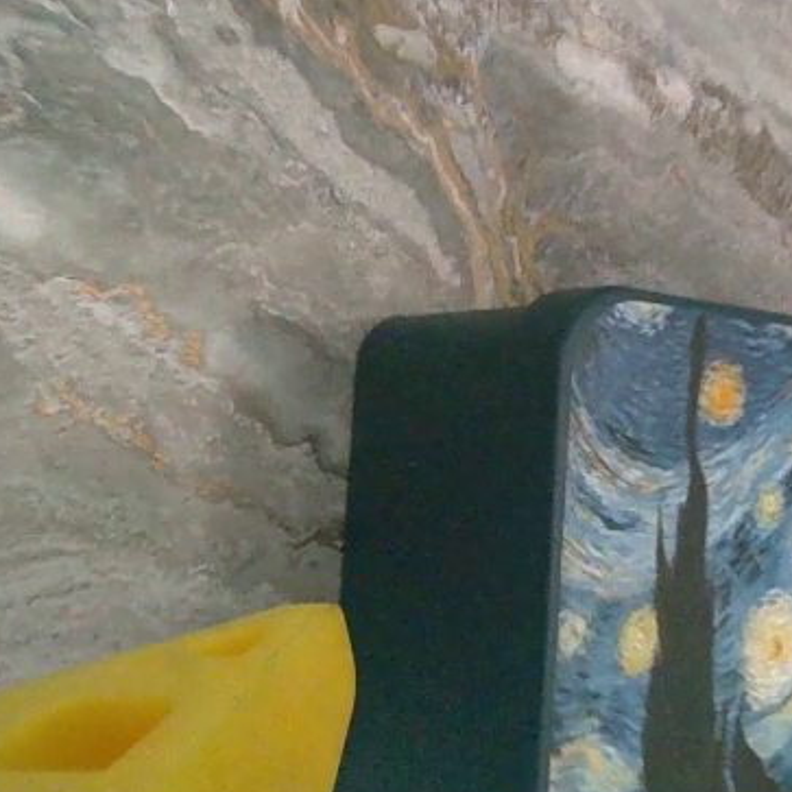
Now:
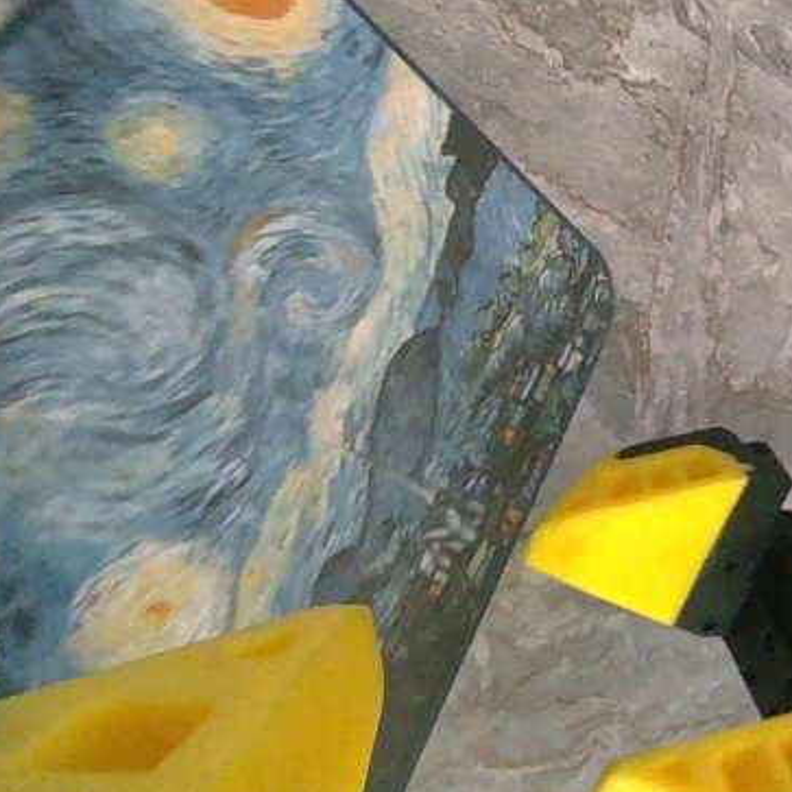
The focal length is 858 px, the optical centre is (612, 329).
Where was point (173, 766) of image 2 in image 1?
on the gripper
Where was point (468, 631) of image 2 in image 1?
moved
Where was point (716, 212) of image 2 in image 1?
out of view
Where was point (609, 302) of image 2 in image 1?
moved
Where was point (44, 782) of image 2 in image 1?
on the gripper
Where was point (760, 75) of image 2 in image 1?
out of view
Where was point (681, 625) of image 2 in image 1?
out of view
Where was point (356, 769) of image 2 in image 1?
on the gripper
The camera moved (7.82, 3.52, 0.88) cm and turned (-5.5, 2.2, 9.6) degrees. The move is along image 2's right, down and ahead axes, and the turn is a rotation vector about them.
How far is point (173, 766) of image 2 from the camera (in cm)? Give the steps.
Same point in image 1: it moves with the camera, so can't triangulate
Depth ≈ 6.0 cm
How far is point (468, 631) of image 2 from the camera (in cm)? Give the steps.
Same point in image 1: it moved, so can't triangulate
Depth ≈ 17.6 cm
